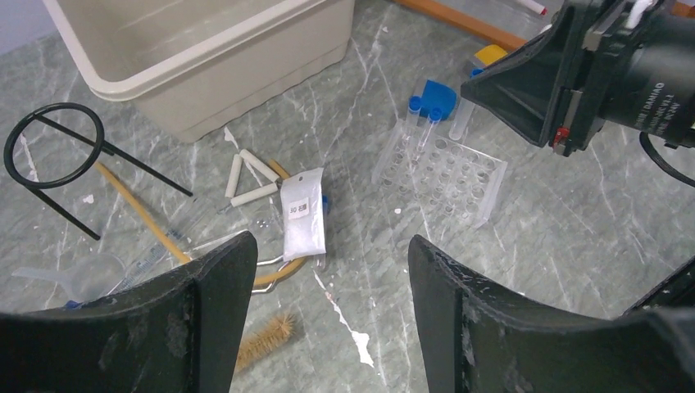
Q: How far forward until the jaws are level with the white triangle at (x=244, y=155) in inches?
A: approximately 8.7 inches
Q: What's the range from the camera to the white packet at (x=300, y=191) in inches?
A: approximately 15.4 inches
Q: Distance from the jaw tips to the brush at (x=266, y=340) along the approach axis in inches?
A: approximately 1.2 inches
Q: With respect to the gripper, is the brush at (x=266, y=340) located on the left or on the right?
A: left
Q: My fingers vs the white triangle at (x=244, y=155): how far apart, left to right in inches?
A: 4.6 inches to the left
